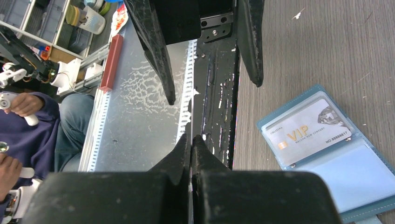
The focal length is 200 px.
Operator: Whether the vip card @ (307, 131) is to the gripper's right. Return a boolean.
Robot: true
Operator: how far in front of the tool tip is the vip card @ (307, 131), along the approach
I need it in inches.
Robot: 2.6 inches
